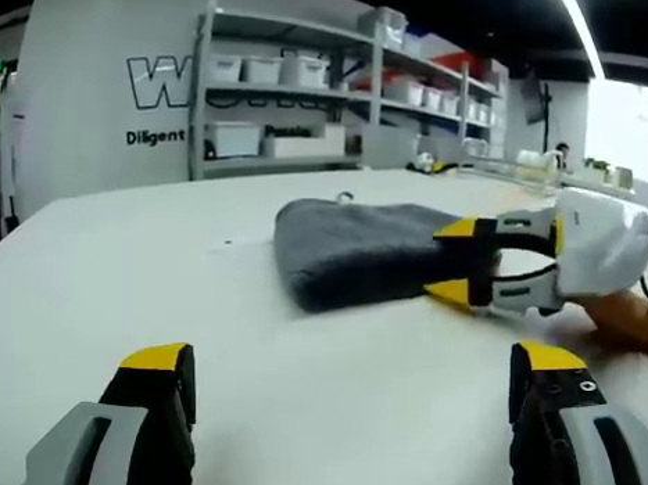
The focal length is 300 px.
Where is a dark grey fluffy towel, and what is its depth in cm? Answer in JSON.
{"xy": [342, 254], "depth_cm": 24.8}
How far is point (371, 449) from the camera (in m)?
0.12
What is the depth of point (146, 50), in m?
1.72
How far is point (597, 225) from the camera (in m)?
0.15
